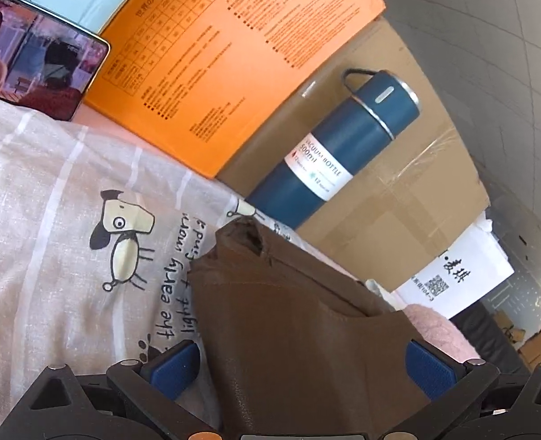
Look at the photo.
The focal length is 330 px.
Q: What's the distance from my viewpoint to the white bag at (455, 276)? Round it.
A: The camera is separated from the white bag at (455, 276) by 65 centimetres.
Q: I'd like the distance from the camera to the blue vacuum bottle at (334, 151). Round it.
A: The camera sees the blue vacuum bottle at (334, 151) at a depth of 30 centimetres.
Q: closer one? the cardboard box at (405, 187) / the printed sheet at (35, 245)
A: Checking the cardboard box at (405, 187) against the printed sheet at (35, 245), the one with less depth is the printed sheet.
